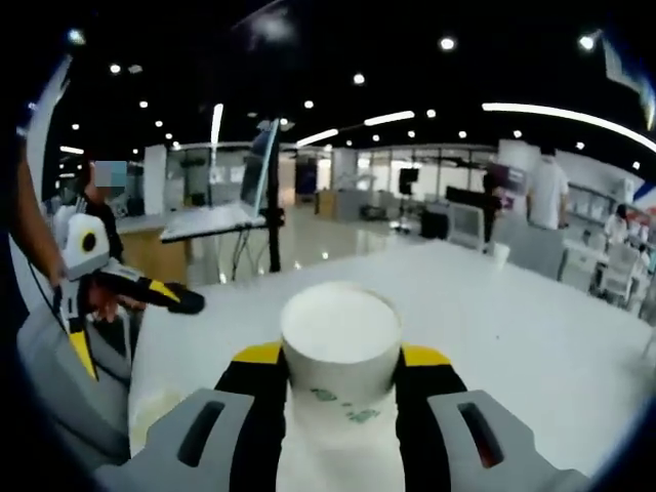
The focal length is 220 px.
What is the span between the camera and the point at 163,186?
14.033ft

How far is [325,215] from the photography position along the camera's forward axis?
518.3cm

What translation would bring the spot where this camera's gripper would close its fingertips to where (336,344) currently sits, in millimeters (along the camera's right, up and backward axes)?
(-12, 19, 50)

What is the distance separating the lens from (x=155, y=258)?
128.4cm

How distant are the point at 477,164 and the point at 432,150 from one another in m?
1.214

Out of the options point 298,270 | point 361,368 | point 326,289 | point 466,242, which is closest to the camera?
point 361,368

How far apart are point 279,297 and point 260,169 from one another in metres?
0.307

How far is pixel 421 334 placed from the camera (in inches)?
13.77

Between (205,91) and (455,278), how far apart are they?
14.086 ft

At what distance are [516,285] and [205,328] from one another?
0.857m

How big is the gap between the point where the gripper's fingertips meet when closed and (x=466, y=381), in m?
0.245

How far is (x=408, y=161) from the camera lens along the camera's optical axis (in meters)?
5.049

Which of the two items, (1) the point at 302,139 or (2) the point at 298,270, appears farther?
(1) the point at 302,139

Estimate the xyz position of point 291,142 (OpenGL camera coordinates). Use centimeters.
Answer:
(-129.3, 292.3, -537.6)

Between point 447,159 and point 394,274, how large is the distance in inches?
206.03

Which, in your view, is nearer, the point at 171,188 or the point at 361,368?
the point at 361,368

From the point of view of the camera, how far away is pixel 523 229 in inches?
33.09

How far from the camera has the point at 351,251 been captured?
337.9cm

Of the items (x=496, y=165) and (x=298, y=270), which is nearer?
(x=298, y=270)

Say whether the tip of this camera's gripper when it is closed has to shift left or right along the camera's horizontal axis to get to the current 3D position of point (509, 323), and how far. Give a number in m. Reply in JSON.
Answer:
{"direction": "right", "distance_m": 0.371}

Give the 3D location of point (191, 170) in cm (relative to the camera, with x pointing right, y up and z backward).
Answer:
(-388.9, 207.3, -449.1)

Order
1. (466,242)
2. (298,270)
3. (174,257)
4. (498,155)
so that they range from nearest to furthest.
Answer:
(298,270), (174,257), (466,242), (498,155)

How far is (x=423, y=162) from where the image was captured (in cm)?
488.0

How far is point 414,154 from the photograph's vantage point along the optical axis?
4.945 metres

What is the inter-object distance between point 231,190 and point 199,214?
5.086m

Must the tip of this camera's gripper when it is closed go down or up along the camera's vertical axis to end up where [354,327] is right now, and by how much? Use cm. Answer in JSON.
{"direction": "up", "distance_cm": 2.3}

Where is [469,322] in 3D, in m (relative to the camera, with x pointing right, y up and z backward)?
(0.274, -0.153, -0.375)
